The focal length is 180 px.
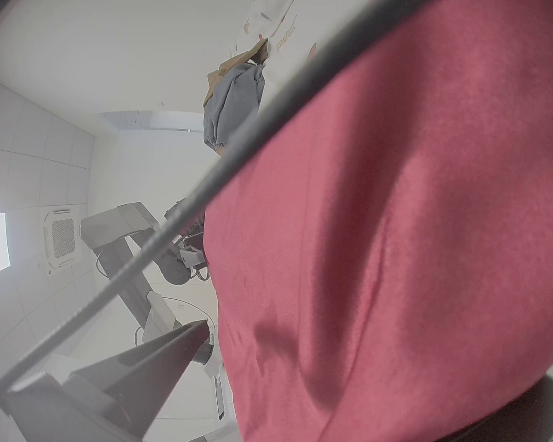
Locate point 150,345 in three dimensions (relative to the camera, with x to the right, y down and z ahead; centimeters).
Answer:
(-5.1, 4.8, 5.3)

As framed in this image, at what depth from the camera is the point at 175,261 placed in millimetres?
306

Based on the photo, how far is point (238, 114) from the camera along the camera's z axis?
1.491 ft

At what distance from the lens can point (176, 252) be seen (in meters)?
0.31

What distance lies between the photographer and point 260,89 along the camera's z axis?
16.55 inches

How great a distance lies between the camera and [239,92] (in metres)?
0.42

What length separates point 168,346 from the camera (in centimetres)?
5.3

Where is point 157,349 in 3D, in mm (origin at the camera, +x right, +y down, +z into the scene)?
(-46, 47, 51)

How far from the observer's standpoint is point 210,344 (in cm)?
39.3

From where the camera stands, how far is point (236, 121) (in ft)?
1.53

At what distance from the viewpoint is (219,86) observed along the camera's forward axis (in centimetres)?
42.8
